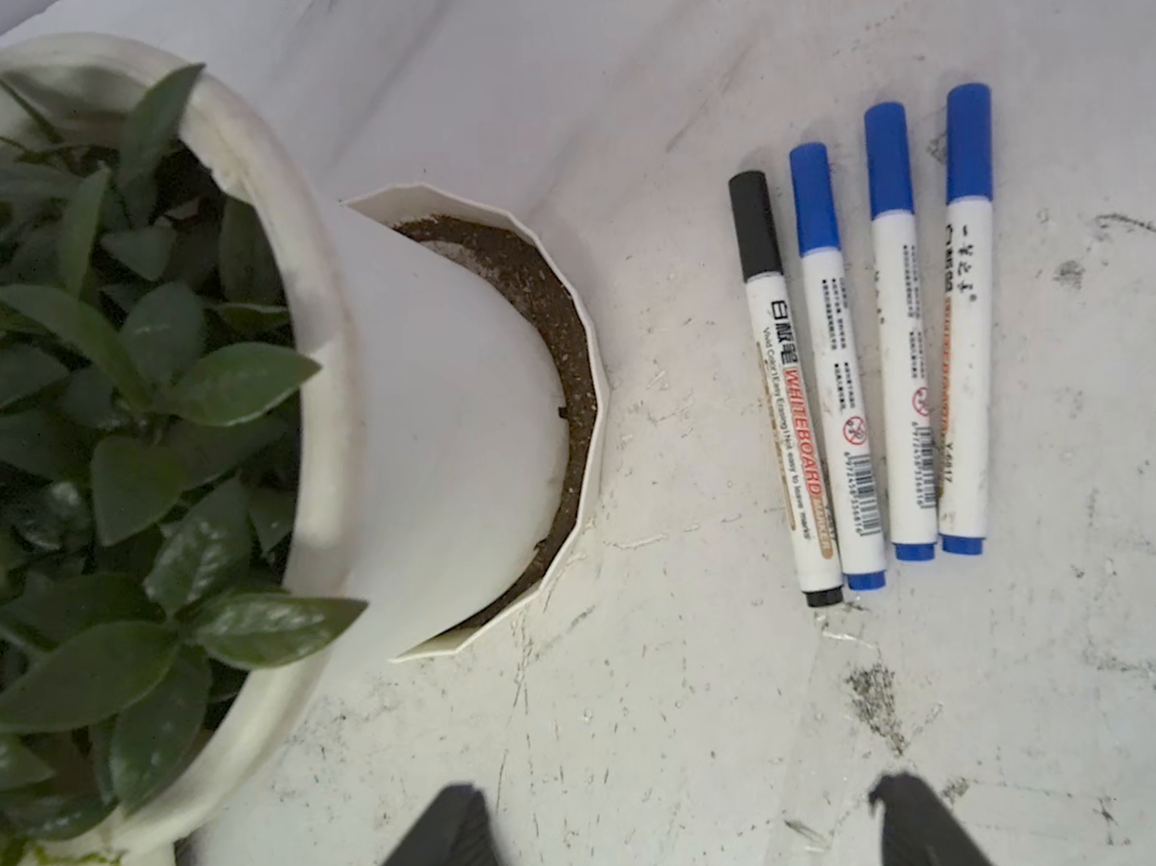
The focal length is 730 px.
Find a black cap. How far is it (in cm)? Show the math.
Pixel: (747, 188)
Edges: (745, 172), (763, 273)
Apparent size = √((763 - 745)² + (273 - 172)²) = 103 px
Actual size ≈ 3.3 cm
Distance from the camera = focal length × actual size / apparent size = 730 × 3.3 / 103 = 23.4 cm
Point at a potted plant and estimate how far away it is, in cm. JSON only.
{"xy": [3, 571], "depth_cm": 11.2}
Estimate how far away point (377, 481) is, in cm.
14.6
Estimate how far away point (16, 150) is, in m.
0.155
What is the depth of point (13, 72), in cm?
15.7
